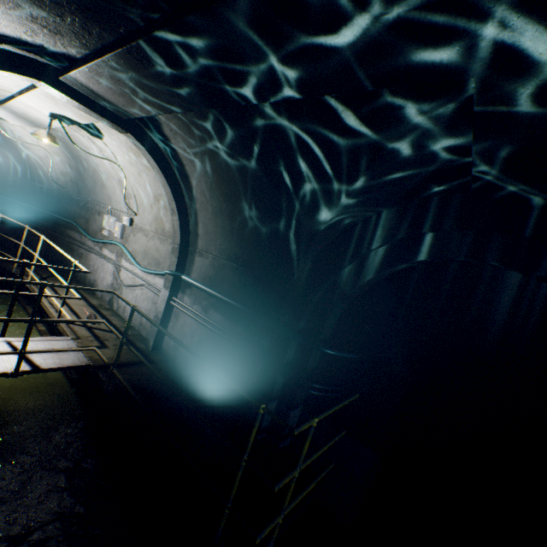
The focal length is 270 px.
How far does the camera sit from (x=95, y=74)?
2.92 metres

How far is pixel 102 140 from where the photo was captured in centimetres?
566

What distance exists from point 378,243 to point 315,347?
1.53 m

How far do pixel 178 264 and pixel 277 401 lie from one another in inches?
124

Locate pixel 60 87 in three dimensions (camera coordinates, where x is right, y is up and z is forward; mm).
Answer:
(-2639, 2301, 3385)

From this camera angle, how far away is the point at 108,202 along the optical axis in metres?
7.71

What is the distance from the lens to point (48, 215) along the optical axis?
368 inches

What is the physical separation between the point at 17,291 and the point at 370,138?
17.7 ft

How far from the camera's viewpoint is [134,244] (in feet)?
22.7

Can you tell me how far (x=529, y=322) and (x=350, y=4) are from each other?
129 inches

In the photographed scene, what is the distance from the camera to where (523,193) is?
2396 mm

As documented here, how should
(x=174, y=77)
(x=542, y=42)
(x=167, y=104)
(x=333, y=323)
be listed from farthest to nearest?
1. (x=333, y=323)
2. (x=167, y=104)
3. (x=174, y=77)
4. (x=542, y=42)

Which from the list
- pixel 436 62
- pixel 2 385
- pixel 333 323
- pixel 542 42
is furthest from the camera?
pixel 2 385

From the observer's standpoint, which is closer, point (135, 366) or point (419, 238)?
point (419, 238)

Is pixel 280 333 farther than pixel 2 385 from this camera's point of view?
No

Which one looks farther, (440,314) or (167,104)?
(440,314)

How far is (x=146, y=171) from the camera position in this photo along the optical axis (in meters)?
5.51

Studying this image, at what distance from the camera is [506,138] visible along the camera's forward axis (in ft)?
5.99

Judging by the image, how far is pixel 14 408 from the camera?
4281 millimetres

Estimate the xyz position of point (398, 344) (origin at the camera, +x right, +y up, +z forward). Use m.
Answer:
(1.60, -0.91, 3.49)

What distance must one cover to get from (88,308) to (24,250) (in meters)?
5.48

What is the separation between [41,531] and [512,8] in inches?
212

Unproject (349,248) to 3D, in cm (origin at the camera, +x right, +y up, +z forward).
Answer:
(99, 33, 359)
